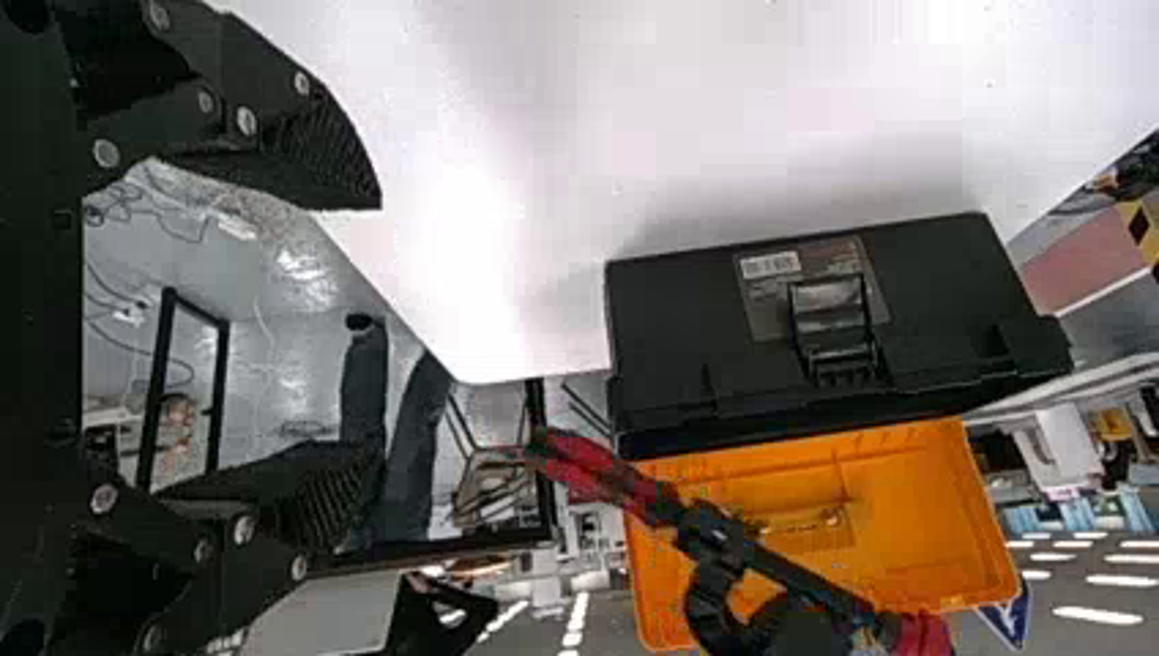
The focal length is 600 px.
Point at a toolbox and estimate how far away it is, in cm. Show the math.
Location: (837, 332)
Edges: (614, 362), (1028, 303)
Size in the image = sqrt((1028 - 614)**2 + (362 - 303)**2) = 418 px
True size ~ 32.8 cm
Distance from the camera = focal length * true size / size in the image = 600 * 32.8 / 418 = 47.1 cm
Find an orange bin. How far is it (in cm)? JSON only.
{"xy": [862, 498], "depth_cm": 61.2}
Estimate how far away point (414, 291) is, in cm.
51.0
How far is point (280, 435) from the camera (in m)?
3.638
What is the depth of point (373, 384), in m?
2.180
